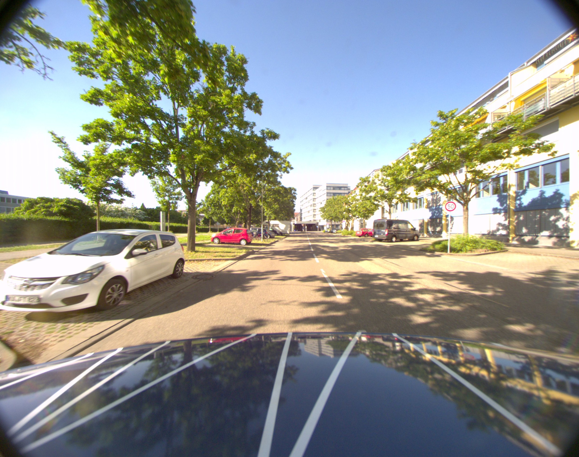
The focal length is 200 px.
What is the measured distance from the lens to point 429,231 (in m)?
28.6

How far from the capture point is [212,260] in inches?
381

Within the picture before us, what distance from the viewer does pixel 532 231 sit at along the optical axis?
15471 millimetres

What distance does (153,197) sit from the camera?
2287 centimetres

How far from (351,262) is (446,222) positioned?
876 inches

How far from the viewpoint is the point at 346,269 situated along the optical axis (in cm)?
821

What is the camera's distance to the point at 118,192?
44.9ft

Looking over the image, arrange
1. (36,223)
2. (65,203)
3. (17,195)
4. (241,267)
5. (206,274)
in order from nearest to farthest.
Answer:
1. (206,274)
2. (241,267)
3. (36,223)
4. (65,203)
5. (17,195)

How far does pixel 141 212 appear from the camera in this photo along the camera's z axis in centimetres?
5433

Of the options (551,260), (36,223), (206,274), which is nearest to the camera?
(206,274)

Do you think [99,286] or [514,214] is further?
[514,214]

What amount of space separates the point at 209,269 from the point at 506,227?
2377 centimetres

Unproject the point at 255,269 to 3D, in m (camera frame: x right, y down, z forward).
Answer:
(-1.43, 1.58, 8.31)

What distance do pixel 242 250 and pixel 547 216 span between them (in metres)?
21.6

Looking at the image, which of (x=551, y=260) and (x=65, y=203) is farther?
(x=65, y=203)

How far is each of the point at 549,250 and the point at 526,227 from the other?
15.3 ft

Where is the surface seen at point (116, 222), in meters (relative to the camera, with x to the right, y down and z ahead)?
(-17.24, -0.85, 20.14)

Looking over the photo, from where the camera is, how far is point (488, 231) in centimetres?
1917

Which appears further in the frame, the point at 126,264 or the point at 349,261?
the point at 349,261

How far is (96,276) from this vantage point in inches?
142

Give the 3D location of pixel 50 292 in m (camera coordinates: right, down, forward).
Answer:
(-3.76, 0.97, 3.18)

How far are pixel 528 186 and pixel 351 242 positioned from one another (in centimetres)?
1438

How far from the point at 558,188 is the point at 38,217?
119 feet
